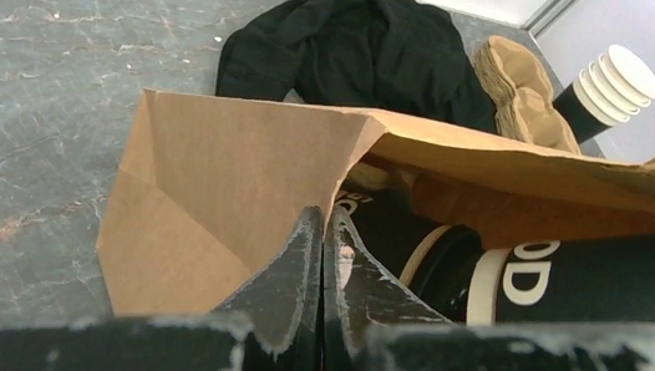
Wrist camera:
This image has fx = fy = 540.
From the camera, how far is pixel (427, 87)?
That's 605 millimeters.

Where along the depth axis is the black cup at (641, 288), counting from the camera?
Looks like 188 millimeters.

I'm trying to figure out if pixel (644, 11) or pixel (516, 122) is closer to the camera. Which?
Pixel (516, 122) is the nearer one.

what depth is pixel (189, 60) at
Roughly 539 millimeters.

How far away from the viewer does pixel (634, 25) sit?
862 millimeters or so.

